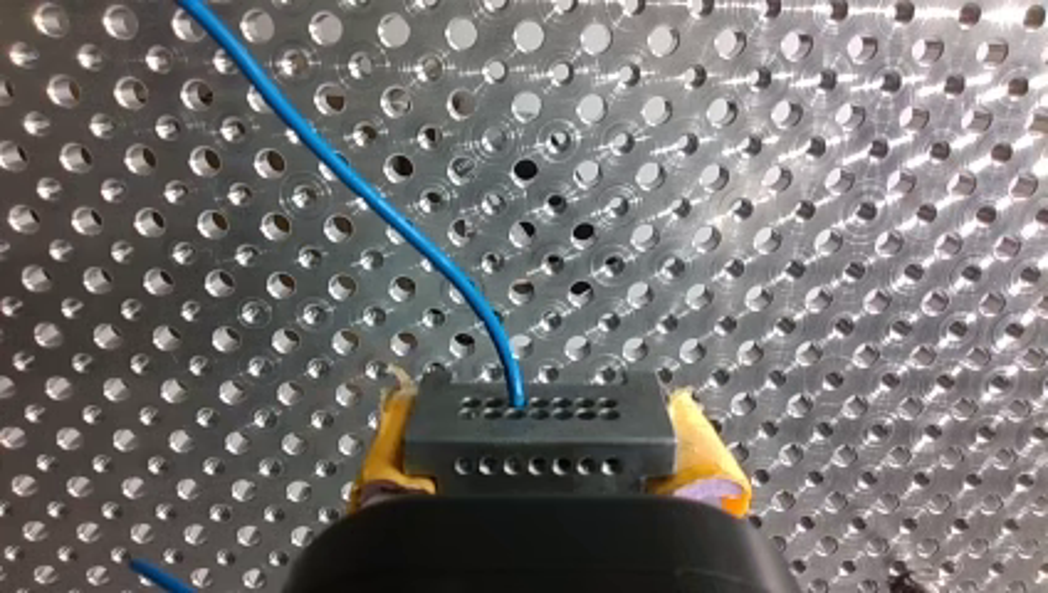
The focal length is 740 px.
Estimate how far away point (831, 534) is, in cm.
28.7
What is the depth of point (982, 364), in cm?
26.2
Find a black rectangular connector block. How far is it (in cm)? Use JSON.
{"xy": [584, 443], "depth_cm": 10.9}
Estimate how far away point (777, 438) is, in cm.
27.2
